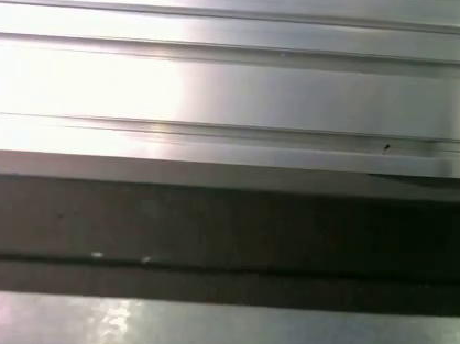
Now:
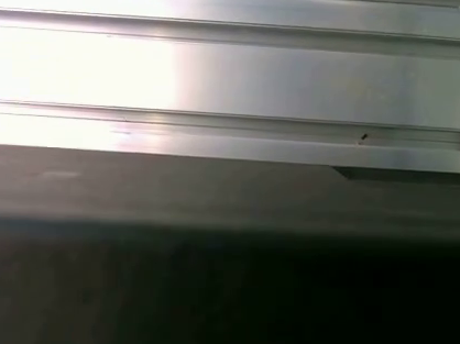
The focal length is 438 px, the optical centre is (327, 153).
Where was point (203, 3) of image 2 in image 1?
[207, 28]
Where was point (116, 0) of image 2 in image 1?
[123, 26]
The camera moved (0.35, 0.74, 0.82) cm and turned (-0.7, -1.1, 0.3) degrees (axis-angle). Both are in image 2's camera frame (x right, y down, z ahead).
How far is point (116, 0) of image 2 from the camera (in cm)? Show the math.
Match in image 1: (123, 26)
Lens distortion: small
Without the rotation = (123, 26) rotated by (0.7, 1.1, -0.3) degrees = (132, 22)
Parallax in y = 22 - 0 = 22 px
Pixels from centre = 22 - 153 = -131 px
Depth = (focal length * move down - pixels from centre * move ahead) / parallax = (438 * 0.74 - (-131) * 0.82) / 22 = (324.12 - (-107.42)) / 22 = 431.54 / 22 = 19.6 cm
